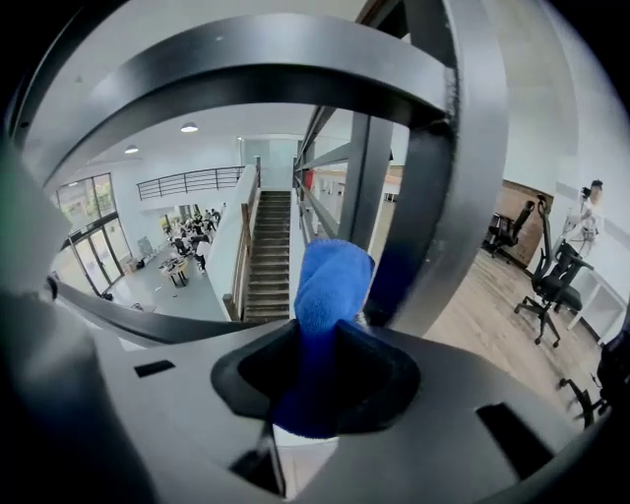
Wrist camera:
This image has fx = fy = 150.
1. Looking at this photo, is the surface at <343, 112> farther from the camera than the surface at <220, 226>?
1: Yes 2: No
1
2. Please compute the straight-line distance between the surface at <330, 135> and the surface at <203, 299>.
1: 4.02 m 2: 7.11 m 3: 2.28 m
2
3. Where along the depth axis is the surface at <203, 299>, counting from the camera?
1: 3.79 m 2: 2.64 m 3: 5.44 m
1
4. Work out how far the surface at <295, 147> is from the camera's viewpoint.
1: 6.30 m 2: 1.88 m 3: 2.81 m 4: 4.21 m
1
5. From the camera's point of view, is the surface at <270, 297> or the surface at <198, 269> farther away?
1: the surface at <270, 297> 2: the surface at <198, 269>
2
6. Where along the depth axis is the surface at <330, 135>, counting from the camera?
1: 4.76 m 2: 8.06 m 3: 2.81 m
1
7. distance the surface at <343, 112> and the surface at <220, 226>
1: 3.17 m 2: 5.59 m 3: 9.86 m 4: 1.80 m
2
